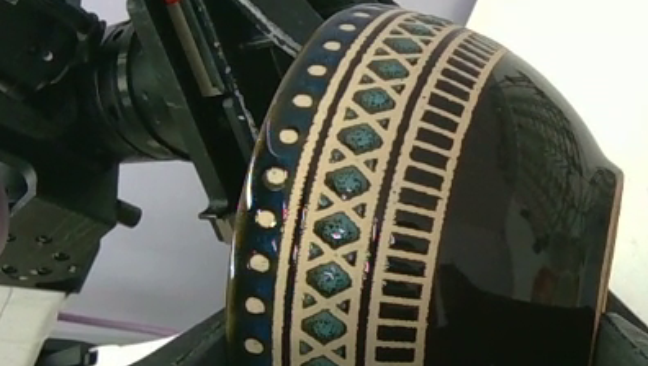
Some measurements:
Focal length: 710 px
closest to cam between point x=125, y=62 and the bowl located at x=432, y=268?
the bowl located at x=432, y=268
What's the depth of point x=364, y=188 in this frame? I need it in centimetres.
12.0 centimetres
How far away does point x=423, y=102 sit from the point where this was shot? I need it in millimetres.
126 millimetres
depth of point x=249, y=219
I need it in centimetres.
12.4 centimetres
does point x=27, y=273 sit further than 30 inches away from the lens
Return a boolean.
false
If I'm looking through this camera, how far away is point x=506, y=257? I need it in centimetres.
12.2 centimetres
